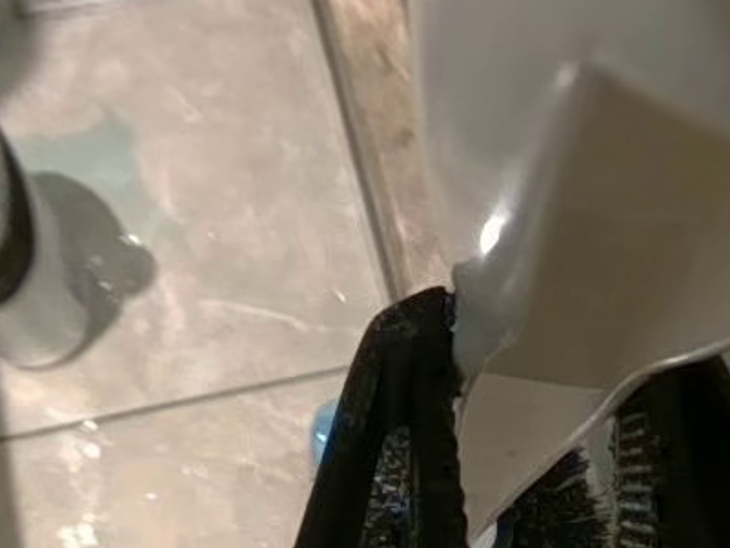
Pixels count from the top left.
From the camera, how far is point x=157, y=405, in mm? 640 millimetres.
Estimate how far from the lens point x=264, y=50 is. (Unit: mm) 706 millimetres.
What's the depth of point x=133, y=361 in this frame, in mm? 646 millimetres.
